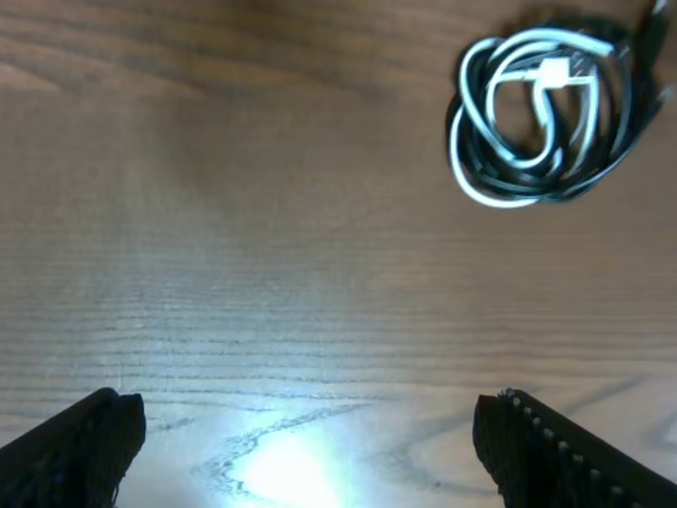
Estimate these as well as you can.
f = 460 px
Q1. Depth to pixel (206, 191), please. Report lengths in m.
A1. 0.251 metres.

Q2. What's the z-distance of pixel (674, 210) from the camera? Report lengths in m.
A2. 0.325 metres.

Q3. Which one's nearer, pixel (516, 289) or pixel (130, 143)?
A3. Pixel (130, 143).

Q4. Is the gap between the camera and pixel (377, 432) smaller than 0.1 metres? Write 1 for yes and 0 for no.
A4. 0

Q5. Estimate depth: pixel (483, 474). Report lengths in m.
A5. 0.309 metres.

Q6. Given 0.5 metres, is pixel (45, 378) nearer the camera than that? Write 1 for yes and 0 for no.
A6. 1

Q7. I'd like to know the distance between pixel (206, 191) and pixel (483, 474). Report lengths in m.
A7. 0.255 metres.

